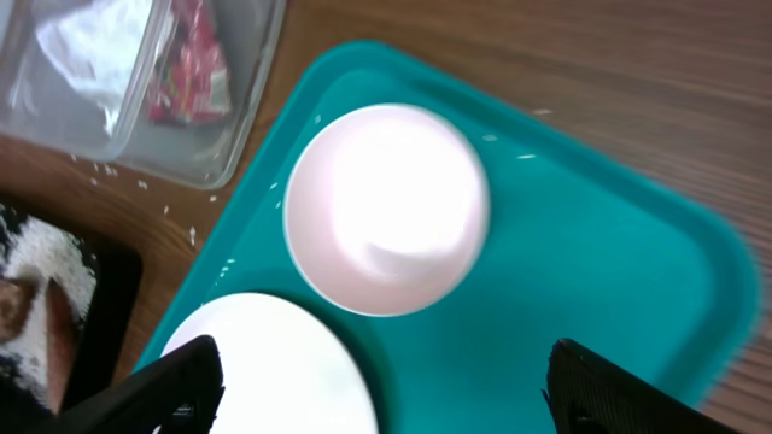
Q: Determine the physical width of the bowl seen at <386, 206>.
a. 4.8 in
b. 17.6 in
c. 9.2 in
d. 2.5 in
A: a
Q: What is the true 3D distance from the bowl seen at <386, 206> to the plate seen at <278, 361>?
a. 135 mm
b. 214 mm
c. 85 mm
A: a
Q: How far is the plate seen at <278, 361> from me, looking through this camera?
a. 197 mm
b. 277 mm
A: b
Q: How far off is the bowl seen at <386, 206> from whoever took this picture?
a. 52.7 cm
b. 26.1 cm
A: b
